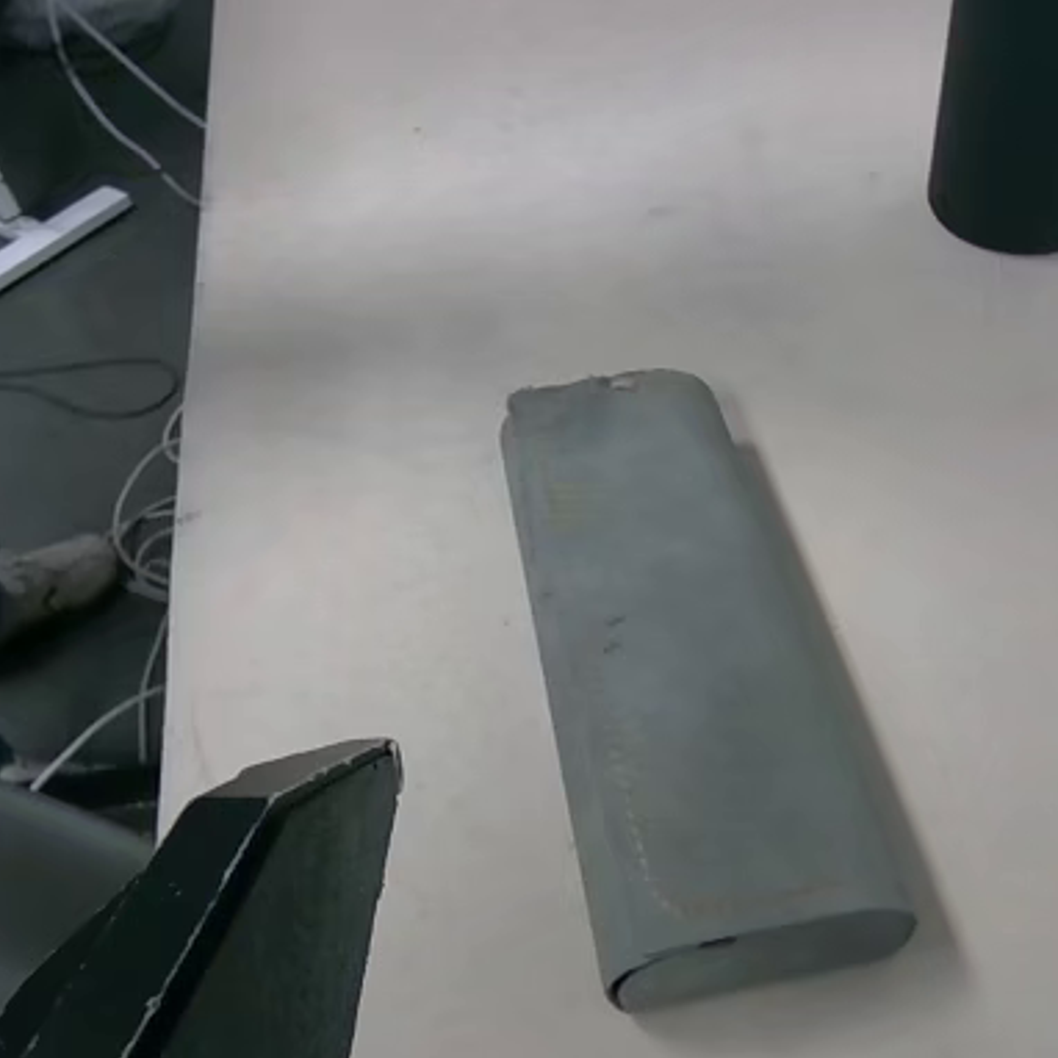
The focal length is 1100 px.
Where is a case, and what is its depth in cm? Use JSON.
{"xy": [693, 702], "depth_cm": 22.3}
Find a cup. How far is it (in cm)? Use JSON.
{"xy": [1042, 103], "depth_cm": 30.6}
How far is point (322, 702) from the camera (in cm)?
24.8
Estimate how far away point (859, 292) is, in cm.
32.2
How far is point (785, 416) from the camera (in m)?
0.292
